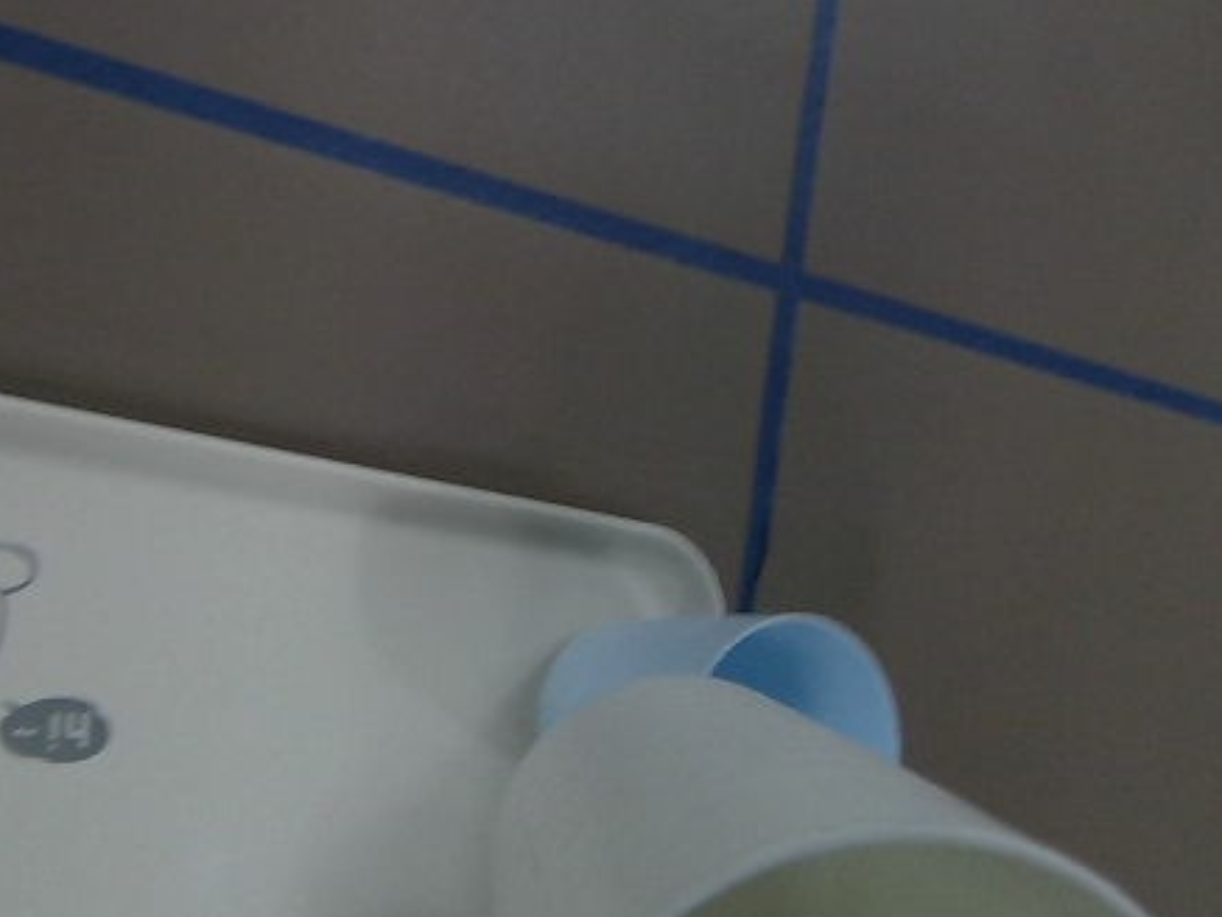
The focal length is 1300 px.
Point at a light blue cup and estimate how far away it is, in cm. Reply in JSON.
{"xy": [803, 661], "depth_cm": 35.8}
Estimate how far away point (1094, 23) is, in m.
0.542
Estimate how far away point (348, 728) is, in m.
0.368
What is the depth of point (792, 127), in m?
0.464
